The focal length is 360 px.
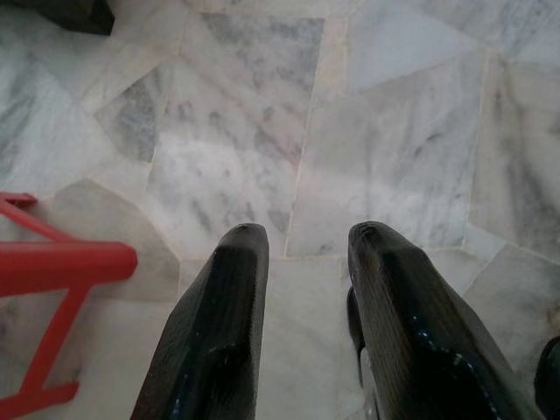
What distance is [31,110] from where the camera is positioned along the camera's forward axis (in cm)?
85.3

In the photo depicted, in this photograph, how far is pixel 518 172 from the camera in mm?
644

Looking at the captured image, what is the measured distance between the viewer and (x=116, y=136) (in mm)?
795

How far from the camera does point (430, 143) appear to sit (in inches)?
26.57

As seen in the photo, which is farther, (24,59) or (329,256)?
(24,59)

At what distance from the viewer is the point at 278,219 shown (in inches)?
27.34

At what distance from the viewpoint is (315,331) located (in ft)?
2.129

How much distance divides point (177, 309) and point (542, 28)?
0.881 meters

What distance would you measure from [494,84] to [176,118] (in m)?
0.649

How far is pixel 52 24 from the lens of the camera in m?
0.876

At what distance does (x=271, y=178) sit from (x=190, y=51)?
14.14 inches

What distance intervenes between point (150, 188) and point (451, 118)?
62.6 centimetres

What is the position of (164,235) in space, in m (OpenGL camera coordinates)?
(-0.250, -0.056, -0.739)

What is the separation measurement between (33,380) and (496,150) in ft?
3.197

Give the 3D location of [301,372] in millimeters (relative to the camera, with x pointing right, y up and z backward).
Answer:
(32, -300, -647)

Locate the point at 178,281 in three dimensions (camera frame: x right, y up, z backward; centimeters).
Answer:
(-21.6, -14.8, -72.3)

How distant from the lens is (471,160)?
2.163 ft

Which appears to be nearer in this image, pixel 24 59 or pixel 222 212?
pixel 222 212

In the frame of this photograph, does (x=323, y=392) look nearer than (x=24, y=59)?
Yes

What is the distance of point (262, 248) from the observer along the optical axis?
81mm

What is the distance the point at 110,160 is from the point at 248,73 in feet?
1.196
